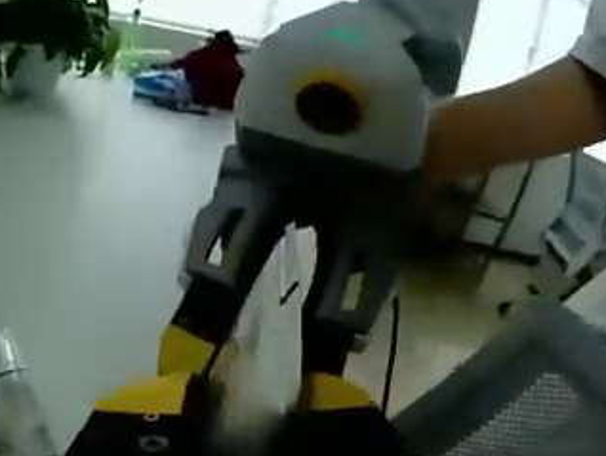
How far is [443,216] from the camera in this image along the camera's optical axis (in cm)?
269.1

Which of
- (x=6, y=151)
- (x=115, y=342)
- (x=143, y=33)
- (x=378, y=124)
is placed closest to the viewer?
(x=378, y=124)

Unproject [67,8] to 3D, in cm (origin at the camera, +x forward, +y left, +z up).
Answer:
(60.7, 45.0, 43.0)

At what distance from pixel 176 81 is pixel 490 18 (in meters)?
2.196

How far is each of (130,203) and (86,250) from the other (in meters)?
0.123

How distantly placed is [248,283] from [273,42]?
0.091m

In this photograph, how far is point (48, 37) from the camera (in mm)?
612

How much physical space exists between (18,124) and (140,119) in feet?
0.871

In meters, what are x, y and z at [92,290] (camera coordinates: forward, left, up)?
(0.310, 0.178, -0.058)

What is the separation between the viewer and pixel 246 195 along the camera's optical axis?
0.165 m

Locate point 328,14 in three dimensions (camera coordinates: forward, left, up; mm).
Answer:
(135, -12, 78)

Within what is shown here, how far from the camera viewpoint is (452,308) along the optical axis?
213.5 cm

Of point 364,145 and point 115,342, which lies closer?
point 364,145

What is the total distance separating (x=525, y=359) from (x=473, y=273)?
261.7cm

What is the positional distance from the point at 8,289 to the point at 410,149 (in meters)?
0.316

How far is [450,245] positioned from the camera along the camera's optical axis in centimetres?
285.6

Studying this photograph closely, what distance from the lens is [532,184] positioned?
2.673m

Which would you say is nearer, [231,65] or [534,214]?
[231,65]

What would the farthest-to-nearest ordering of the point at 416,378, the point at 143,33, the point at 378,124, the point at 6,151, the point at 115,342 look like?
1. the point at 143,33
2. the point at 416,378
3. the point at 6,151
4. the point at 115,342
5. the point at 378,124

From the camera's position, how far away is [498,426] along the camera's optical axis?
22.2cm

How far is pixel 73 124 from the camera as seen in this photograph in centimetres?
62.9

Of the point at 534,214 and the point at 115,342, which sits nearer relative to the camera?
the point at 115,342

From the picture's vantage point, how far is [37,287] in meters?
0.285
